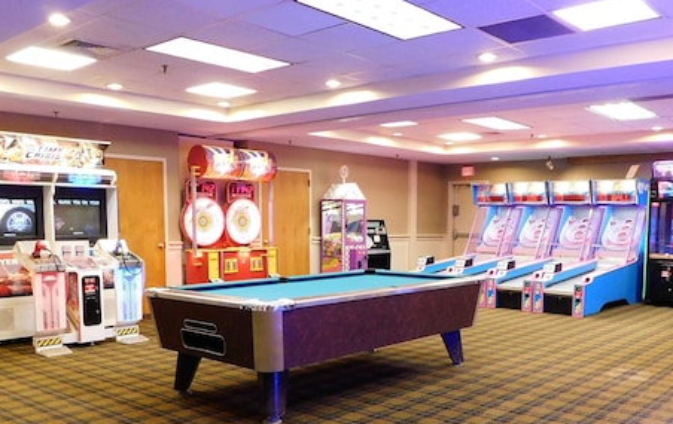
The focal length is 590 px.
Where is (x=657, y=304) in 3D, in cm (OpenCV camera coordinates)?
(500, 144, 888)

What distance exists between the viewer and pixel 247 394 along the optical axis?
457 centimetres

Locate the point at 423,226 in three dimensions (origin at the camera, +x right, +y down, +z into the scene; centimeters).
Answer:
(198, 34, 1325)

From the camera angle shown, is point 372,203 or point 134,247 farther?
point 372,203

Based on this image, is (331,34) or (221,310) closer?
(221,310)

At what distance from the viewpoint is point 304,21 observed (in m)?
4.41

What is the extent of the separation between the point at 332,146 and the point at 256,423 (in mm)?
7183

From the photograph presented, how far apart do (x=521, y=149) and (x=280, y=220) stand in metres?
4.63

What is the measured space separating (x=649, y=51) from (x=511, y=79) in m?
1.17

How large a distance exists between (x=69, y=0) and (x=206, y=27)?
3.97 ft

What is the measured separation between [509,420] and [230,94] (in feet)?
16.1

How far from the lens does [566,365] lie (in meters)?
5.30

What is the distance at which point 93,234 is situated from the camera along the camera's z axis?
6.92 meters

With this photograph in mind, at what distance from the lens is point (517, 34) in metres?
4.60

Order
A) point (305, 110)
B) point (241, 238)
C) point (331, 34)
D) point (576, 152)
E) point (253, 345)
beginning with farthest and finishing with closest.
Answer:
point (576, 152), point (241, 238), point (305, 110), point (331, 34), point (253, 345)

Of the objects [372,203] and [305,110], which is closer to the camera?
[305,110]

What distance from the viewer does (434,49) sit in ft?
16.6

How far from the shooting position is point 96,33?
4.76 metres

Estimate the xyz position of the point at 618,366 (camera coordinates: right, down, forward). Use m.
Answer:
(2.59, 1.42, 5.24)

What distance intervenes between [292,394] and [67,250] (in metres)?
3.38

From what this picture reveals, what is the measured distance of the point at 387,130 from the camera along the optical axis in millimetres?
9858

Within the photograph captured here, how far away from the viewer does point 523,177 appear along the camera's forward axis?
40.5ft

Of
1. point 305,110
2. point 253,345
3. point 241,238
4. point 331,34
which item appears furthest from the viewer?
point 241,238
